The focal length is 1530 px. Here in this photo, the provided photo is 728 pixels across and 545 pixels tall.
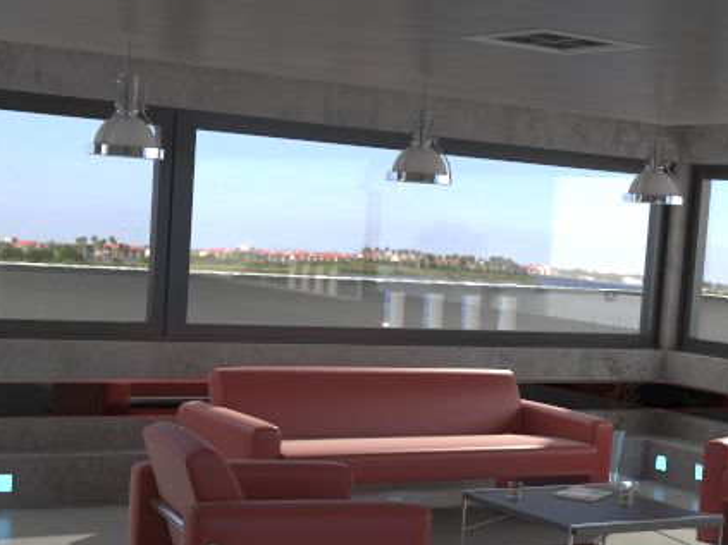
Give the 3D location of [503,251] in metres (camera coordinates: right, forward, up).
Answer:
(1.04, 11.38, 0.15)

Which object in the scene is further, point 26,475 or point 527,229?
point 527,229

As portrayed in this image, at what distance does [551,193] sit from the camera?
11577 mm

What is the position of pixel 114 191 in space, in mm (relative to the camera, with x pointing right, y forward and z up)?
(-1567, 9816, 502)

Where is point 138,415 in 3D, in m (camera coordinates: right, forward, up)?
(-1.44, 9.83, -0.92)

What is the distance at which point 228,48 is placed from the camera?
776 cm

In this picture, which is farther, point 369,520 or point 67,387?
point 67,387

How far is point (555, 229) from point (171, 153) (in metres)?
3.19

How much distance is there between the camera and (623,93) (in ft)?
27.9

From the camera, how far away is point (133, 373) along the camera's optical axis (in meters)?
9.79

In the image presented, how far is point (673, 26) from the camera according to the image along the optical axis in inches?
224

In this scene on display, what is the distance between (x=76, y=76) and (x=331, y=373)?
2385 mm

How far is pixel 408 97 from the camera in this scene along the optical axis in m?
10.7

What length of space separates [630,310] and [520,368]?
49.3 inches

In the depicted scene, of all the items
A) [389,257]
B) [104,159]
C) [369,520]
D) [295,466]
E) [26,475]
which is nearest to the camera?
[369,520]

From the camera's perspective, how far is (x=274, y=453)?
8.50 metres

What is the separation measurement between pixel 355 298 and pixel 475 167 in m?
1.37

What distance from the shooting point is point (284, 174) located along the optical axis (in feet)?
34.2

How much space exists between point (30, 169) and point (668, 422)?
5.40 meters

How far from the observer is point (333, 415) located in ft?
31.3

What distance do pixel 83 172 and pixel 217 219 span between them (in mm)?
956

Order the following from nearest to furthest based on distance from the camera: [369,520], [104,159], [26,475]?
[369,520], [26,475], [104,159]

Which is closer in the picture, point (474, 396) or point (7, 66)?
point (7, 66)
